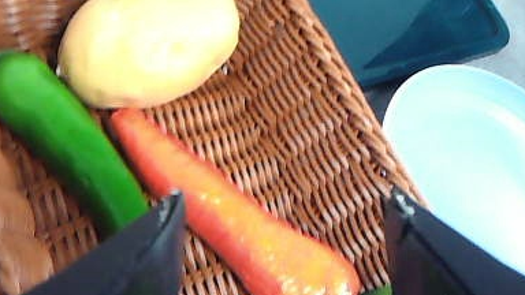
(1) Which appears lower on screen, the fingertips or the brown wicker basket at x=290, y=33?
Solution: The fingertips.
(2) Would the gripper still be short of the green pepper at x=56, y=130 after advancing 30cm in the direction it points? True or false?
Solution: False.
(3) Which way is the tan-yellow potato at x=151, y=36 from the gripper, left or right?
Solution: left
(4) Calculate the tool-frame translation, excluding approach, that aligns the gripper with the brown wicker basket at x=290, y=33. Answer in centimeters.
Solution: right: 0.2, down: 2.0
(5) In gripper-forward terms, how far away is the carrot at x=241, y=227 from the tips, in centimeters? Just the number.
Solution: 12.2
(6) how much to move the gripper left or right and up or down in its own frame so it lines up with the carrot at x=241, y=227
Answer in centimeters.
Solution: left: 2.0, down: 8.3
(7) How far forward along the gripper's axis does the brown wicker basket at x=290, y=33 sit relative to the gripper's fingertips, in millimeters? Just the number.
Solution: 216
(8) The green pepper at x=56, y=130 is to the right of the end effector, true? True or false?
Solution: False.
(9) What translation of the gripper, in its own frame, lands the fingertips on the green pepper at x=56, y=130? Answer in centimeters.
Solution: left: 9.8, down: 3.8, forward: 12.7
